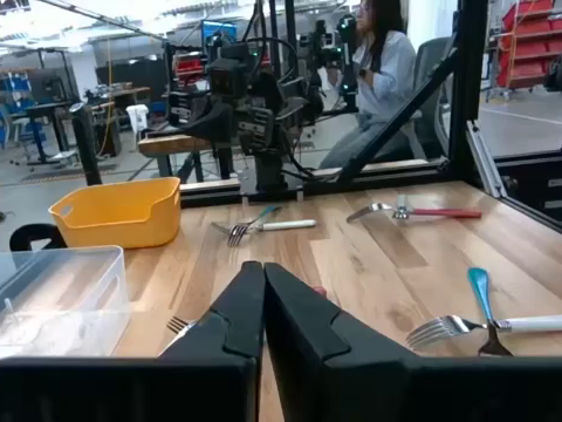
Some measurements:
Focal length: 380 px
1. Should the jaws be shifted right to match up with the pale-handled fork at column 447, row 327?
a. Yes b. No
a
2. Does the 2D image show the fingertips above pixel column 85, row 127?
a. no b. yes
a
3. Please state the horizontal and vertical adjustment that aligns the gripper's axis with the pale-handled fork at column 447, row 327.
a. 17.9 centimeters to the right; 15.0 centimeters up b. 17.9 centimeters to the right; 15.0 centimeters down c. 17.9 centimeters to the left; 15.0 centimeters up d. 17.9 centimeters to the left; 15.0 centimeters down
b
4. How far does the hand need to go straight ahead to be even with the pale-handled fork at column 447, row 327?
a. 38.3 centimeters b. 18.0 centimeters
b
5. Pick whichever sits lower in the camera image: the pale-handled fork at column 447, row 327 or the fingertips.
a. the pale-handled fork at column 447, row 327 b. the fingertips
a
